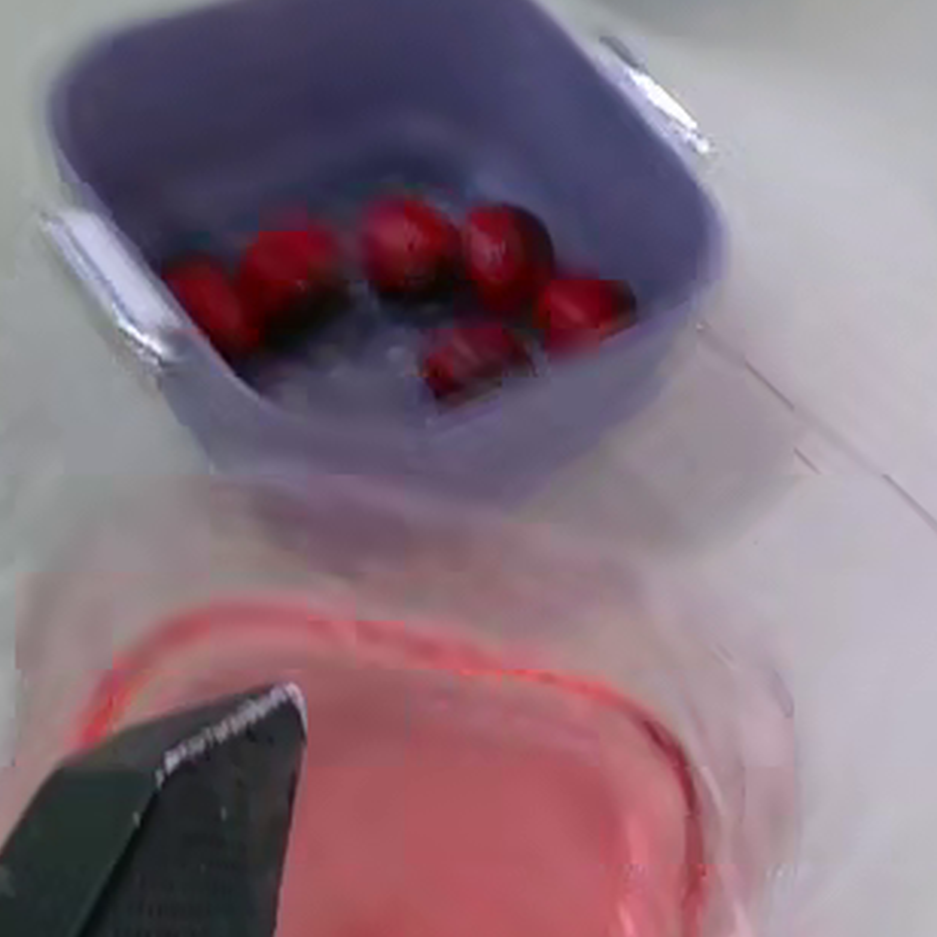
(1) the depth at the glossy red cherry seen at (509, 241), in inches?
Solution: 13.4
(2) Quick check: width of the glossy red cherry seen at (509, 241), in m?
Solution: 0.027
